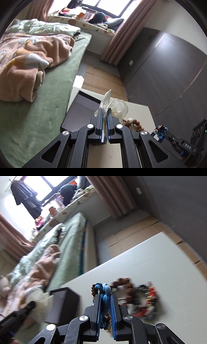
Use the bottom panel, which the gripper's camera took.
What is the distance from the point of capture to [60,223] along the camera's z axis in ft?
3.690

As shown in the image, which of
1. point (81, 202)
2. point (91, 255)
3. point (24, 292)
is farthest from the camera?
point (81, 202)

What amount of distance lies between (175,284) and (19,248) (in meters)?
2.394

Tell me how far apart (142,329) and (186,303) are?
159mm

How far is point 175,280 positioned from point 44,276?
0.575m

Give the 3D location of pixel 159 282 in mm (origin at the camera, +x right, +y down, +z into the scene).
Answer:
(125, 47, 208)

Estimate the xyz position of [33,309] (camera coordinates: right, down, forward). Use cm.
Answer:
(-17.3, 11.7, 19.9)

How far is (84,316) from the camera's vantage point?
0.237 ft

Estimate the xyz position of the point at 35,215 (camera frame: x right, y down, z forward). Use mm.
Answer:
(-1388, -968, 1747)

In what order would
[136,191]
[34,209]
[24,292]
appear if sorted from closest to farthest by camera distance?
1. [24,292]
2. [136,191]
3. [34,209]

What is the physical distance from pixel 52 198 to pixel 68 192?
336mm

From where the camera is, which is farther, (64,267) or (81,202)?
(81,202)

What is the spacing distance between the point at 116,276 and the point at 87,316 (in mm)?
225

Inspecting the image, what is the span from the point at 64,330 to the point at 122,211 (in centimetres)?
167.7

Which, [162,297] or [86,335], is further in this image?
[162,297]

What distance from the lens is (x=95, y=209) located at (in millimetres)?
1583

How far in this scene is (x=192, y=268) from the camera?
0.172 metres

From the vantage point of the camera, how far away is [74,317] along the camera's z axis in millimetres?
266

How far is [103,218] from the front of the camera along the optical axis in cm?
171.3

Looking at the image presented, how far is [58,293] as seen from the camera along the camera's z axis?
0.310 meters

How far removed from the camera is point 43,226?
2.011m

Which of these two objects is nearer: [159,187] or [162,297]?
[162,297]

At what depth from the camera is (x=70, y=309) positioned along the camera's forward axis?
0.865 ft
